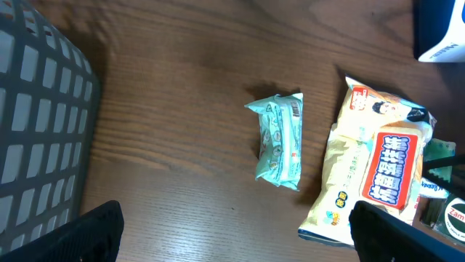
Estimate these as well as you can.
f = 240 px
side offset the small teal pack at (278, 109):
0.053 meters right
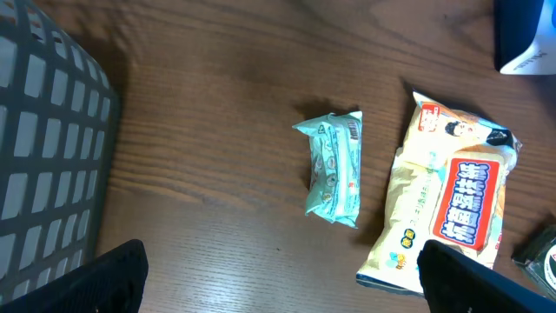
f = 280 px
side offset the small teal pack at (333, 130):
0.053 meters right
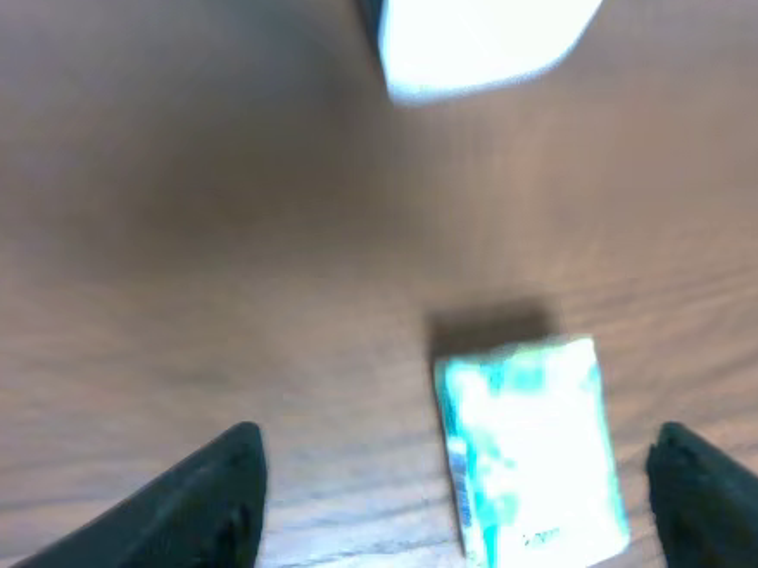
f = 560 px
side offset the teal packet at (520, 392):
0.023 meters right
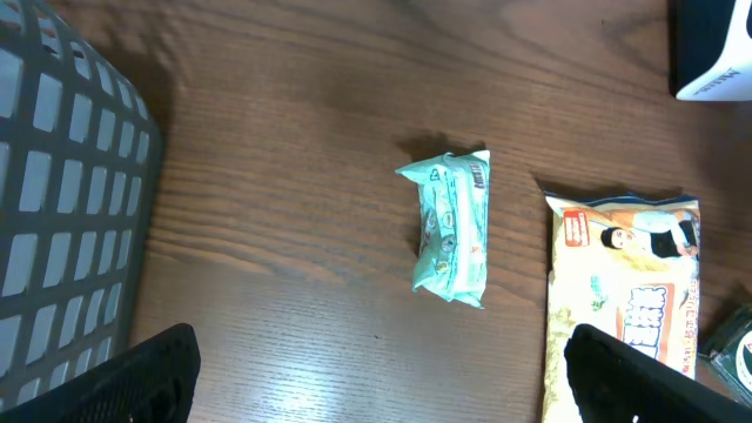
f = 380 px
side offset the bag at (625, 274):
0.191 meters right
